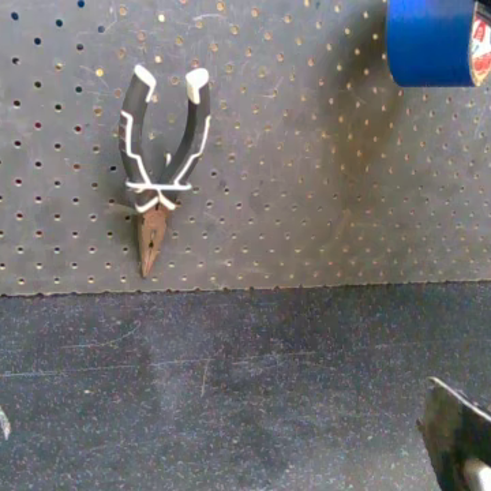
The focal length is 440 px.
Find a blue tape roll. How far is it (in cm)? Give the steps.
Pixel: (430, 25)
Endpoints: (388, 43), (469, 43)
Size in the image = 469 − 388 = 81 px
Actual size ≈ 4.9 cm
Distance = focal length × actual size / size in the image = 440 × 4.9 / 81 = 26.6 cm
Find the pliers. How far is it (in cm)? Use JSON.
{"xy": [154, 192], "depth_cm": 31.0}
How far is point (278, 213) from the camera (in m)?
0.378
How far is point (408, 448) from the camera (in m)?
0.280
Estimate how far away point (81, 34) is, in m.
0.279
